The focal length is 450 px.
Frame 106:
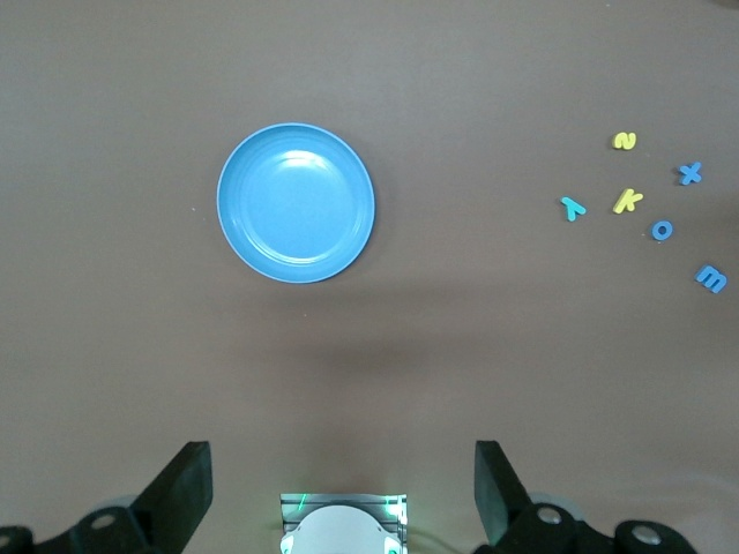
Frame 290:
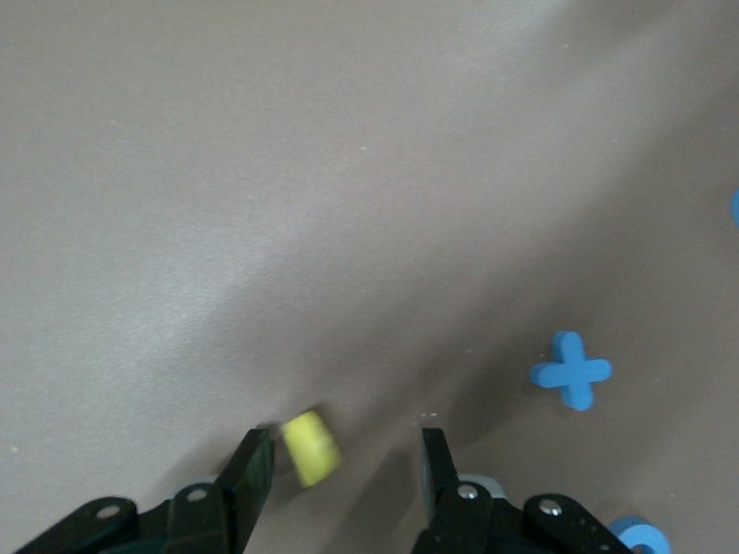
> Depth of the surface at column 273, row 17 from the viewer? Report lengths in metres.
0.170 m.
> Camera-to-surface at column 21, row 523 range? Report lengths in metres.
0.144 m.
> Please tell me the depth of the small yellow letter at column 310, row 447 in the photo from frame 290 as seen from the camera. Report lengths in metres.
0.152 m.
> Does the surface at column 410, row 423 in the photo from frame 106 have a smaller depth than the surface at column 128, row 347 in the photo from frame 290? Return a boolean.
False
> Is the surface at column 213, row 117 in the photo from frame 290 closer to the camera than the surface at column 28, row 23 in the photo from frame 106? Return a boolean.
True
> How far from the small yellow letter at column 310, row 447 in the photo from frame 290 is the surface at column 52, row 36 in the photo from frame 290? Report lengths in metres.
0.171 m.
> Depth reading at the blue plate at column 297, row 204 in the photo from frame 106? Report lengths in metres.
0.570 m.
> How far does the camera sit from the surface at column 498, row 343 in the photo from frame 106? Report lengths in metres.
0.616 m.
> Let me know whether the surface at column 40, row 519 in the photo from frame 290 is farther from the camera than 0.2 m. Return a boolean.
False
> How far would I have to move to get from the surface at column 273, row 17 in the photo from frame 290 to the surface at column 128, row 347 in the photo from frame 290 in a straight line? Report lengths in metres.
0.133 m.
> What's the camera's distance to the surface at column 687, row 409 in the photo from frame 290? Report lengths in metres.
0.183 m.
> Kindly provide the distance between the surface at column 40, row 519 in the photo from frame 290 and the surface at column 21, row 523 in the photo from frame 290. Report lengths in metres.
0.006 m.
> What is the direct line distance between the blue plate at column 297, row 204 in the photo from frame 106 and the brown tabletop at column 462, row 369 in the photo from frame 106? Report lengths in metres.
0.318 m.
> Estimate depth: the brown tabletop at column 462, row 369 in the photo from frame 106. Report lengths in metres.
0.626 m.
